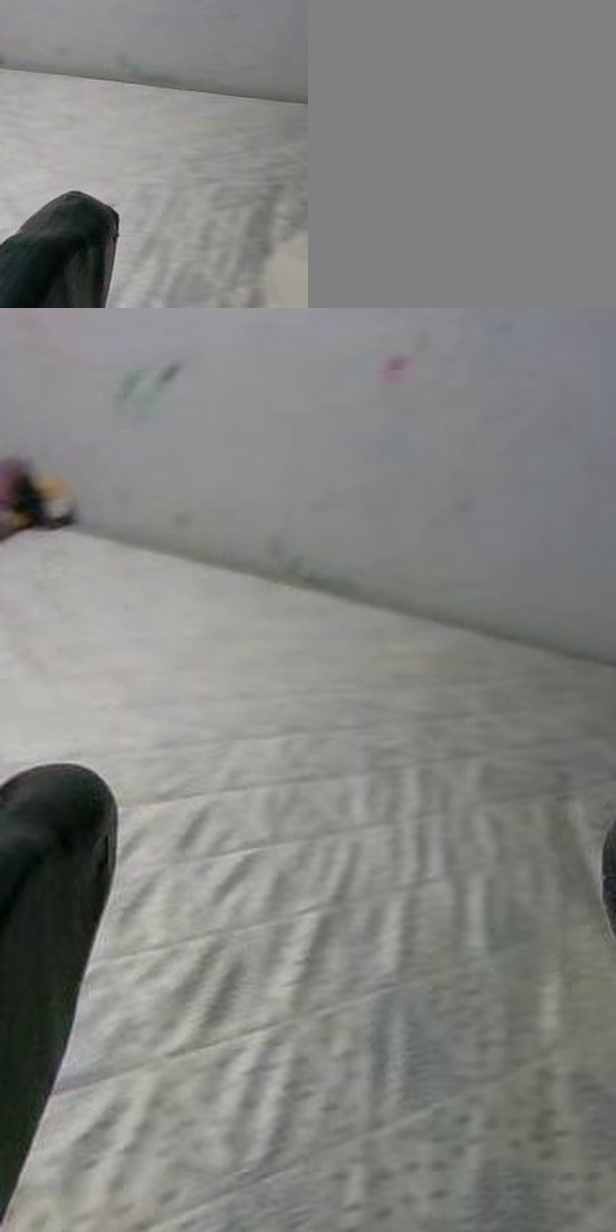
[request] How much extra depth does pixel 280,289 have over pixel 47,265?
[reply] 37.9 cm
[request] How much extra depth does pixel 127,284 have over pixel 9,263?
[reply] 64.2 cm
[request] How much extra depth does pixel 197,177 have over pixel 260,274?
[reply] 27.4 cm
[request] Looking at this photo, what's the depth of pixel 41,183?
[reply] 98.3 cm
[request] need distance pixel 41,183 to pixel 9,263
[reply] 93.0 cm
